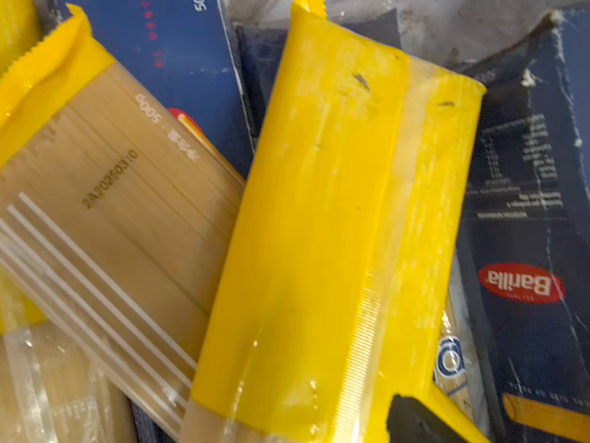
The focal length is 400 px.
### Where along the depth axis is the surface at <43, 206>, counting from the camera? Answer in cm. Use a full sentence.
The scene depth at the surface at <43, 206> is 12.5 cm.

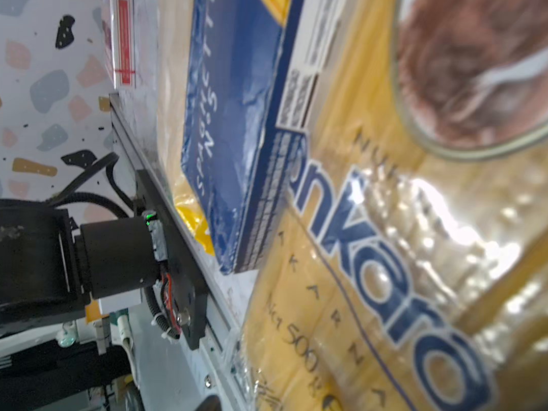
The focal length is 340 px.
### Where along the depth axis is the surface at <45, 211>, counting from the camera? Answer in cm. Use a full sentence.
The scene depth at the surface at <45, 211> is 30.7 cm.

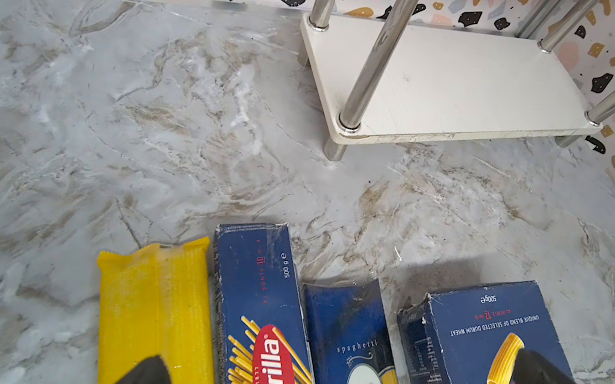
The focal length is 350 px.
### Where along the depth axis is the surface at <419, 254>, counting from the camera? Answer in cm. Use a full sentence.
The scene depth at the surface at <419, 254> is 41.6 cm.

